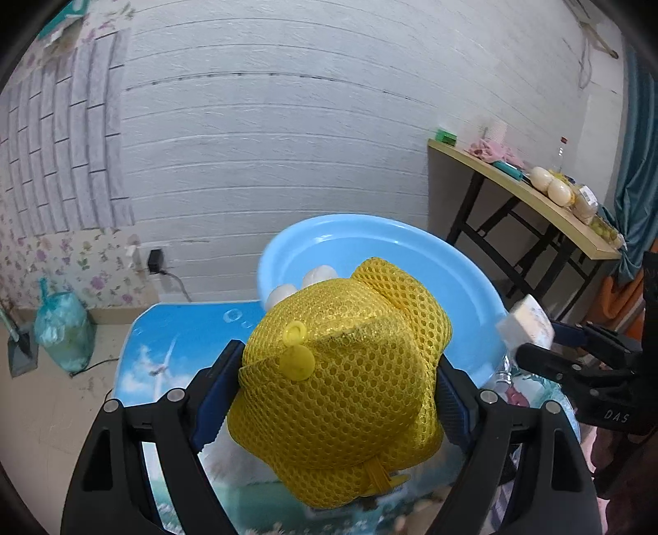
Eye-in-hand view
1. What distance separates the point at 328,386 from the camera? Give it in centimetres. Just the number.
7.6
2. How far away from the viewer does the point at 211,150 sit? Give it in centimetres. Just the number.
53.2
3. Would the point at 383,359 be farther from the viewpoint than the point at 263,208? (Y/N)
N.
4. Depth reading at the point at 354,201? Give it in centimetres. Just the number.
75.4
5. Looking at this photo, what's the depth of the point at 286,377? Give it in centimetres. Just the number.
7.8
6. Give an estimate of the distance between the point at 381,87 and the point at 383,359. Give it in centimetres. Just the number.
70.4
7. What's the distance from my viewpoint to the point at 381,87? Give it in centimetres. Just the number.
52.9
